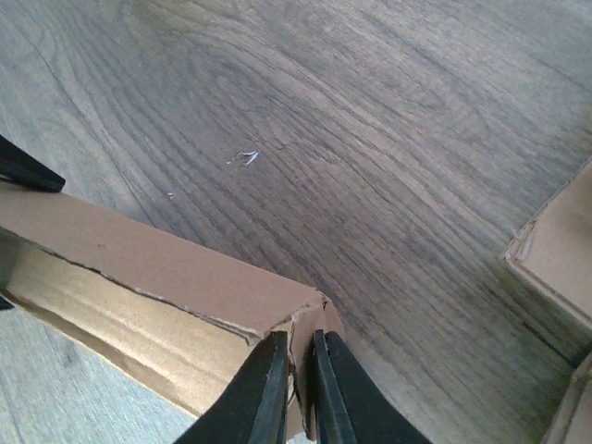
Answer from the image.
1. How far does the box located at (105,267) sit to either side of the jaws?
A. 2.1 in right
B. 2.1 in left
B
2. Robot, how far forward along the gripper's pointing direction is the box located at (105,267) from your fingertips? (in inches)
0.4 in
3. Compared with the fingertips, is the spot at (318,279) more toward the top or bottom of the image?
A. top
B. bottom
A
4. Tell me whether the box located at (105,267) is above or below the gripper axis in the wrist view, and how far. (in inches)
0.7 in up
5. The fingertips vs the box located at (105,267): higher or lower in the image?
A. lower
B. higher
A
